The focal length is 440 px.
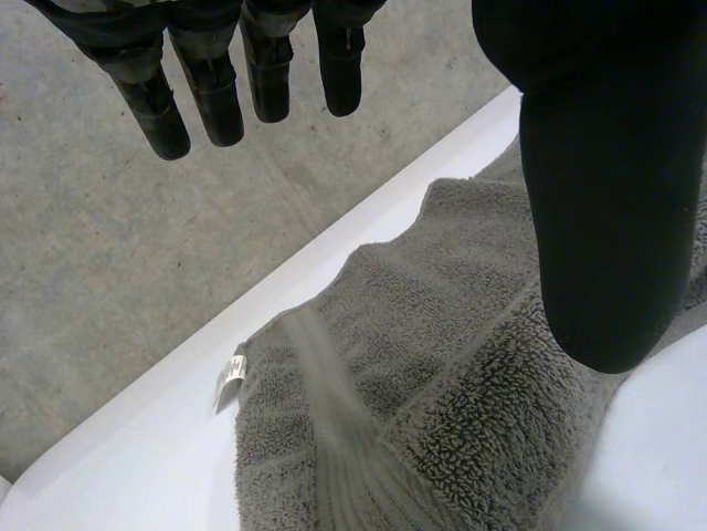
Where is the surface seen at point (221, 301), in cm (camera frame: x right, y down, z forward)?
(-21.5, 5.2, 69.9)

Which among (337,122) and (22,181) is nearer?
(22,181)

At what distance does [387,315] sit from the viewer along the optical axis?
1.098ft

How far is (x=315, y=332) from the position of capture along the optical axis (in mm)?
383

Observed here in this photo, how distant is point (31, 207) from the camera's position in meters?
0.584

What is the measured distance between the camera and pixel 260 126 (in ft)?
2.292

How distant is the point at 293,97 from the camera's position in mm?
716

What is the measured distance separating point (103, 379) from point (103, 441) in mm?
154

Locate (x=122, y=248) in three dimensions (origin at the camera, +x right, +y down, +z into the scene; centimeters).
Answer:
(-34.2, -3.1, 63.4)

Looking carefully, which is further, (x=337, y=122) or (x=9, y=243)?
(x=337, y=122)

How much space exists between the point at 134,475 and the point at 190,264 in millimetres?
349

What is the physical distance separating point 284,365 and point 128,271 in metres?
0.413

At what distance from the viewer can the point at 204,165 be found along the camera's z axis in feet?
2.200

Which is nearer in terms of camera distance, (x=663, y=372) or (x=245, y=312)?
(x=663, y=372)

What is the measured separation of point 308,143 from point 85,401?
52.7 centimetres

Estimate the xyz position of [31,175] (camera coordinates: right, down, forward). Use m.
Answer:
(-0.437, -0.127, 0.581)

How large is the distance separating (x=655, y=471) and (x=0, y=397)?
0.744m

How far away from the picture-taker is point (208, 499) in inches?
11.44

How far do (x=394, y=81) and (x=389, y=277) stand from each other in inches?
21.42

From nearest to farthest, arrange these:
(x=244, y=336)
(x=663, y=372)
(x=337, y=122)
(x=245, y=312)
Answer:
(x=663, y=372) → (x=244, y=336) → (x=245, y=312) → (x=337, y=122)

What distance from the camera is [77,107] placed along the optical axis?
59.6cm

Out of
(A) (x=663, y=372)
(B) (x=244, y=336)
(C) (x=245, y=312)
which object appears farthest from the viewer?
(C) (x=245, y=312)

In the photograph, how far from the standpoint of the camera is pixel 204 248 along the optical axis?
2.237ft
